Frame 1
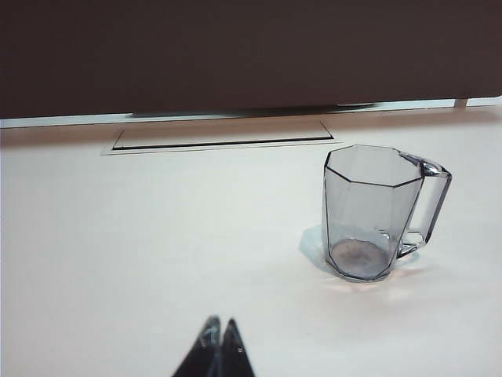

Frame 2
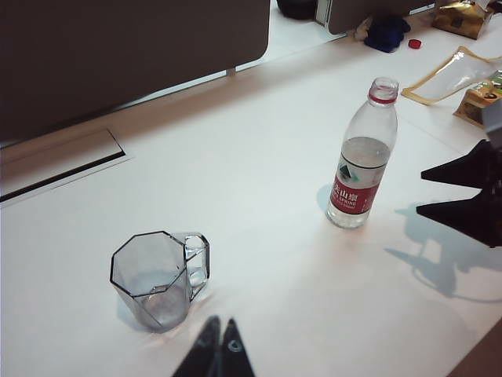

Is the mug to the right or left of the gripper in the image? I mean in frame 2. left
